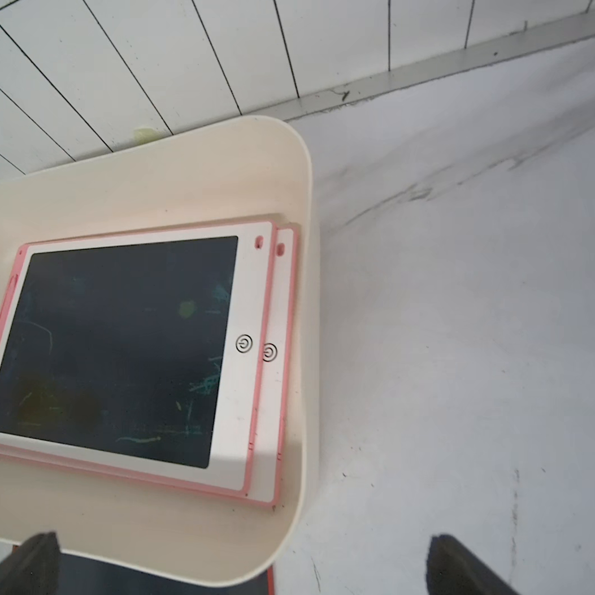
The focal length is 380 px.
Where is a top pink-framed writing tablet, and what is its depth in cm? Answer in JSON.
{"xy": [122, 373], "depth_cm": 30.4}
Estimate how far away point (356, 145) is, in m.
0.293
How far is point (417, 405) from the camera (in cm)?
23.3
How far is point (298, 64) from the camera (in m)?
0.320
